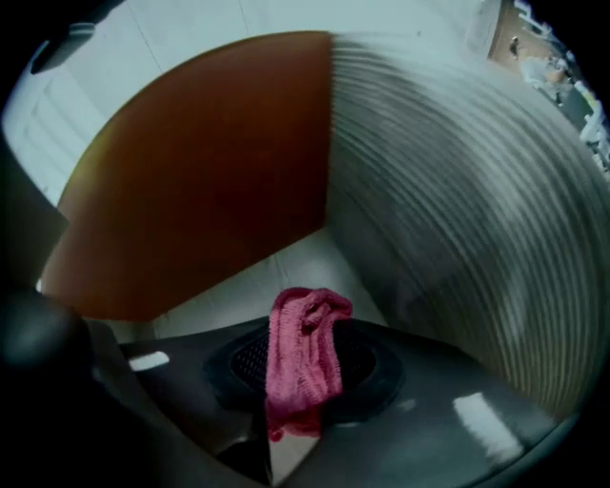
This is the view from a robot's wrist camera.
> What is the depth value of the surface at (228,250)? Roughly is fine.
About 0.10 m.
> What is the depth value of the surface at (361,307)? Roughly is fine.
About 0.11 m.
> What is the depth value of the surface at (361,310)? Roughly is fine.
About 0.11 m.
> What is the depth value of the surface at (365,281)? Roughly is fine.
About 0.11 m.
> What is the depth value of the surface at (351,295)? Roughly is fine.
About 0.12 m.
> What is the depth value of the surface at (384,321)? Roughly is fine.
About 0.11 m.
